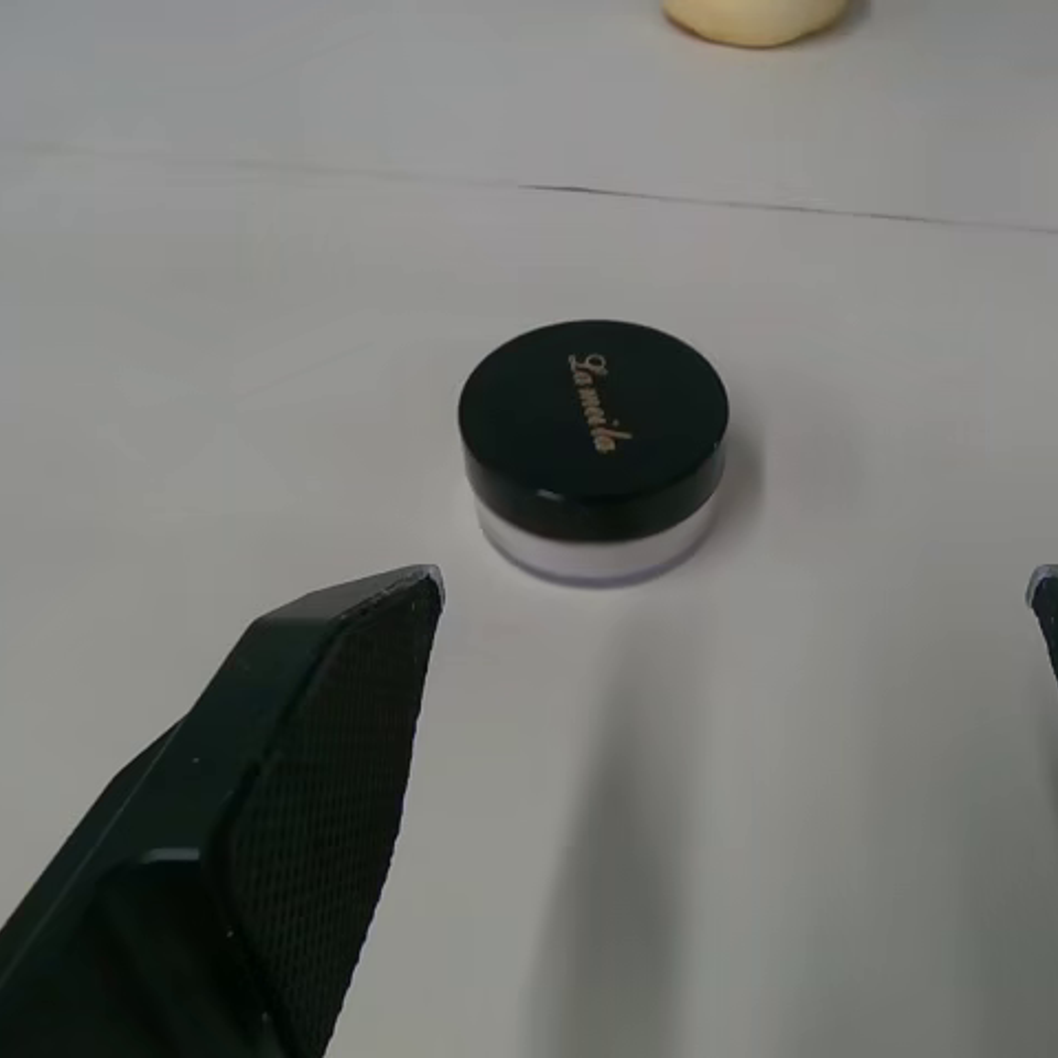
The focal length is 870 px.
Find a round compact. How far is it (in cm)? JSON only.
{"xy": [594, 424], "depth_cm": 17.0}
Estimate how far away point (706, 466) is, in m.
0.17
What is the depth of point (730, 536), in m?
0.19
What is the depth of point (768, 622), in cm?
17.7
